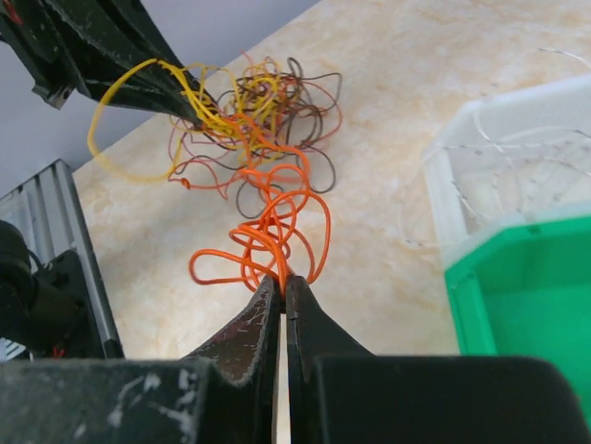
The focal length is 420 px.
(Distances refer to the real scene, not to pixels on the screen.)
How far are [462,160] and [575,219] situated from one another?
0.126 metres

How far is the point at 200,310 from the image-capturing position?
0.401 metres

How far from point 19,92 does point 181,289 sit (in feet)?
1.280

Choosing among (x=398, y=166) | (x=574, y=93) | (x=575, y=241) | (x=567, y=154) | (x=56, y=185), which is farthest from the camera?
(x=56, y=185)

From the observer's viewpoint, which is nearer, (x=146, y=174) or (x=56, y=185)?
(x=146, y=174)

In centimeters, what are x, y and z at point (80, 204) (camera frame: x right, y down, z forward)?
(-29.6, -2.4, 57.0)

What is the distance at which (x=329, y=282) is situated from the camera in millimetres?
371

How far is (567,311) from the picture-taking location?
288 millimetres

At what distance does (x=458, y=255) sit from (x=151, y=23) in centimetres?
25.2

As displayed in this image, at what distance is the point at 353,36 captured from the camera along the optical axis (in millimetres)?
564

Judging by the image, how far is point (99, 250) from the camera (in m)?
0.501

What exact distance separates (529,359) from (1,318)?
427 millimetres

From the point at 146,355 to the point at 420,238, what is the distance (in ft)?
0.913

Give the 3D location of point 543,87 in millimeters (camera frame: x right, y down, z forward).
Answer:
(187, -101, 310)

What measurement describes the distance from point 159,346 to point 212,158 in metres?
0.238

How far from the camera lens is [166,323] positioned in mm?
406

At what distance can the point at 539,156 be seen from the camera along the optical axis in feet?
1.160

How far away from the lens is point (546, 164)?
0.357 metres

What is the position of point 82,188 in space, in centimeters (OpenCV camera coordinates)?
(-30.2, -4.7, 58.6)

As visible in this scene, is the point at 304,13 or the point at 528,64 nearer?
the point at 528,64

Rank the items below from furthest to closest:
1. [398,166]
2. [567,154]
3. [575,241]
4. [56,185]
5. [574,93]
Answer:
[56,185]
[398,166]
[567,154]
[574,93]
[575,241]

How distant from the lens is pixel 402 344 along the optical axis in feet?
1.045

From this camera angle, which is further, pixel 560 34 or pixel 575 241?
pixel 560 34
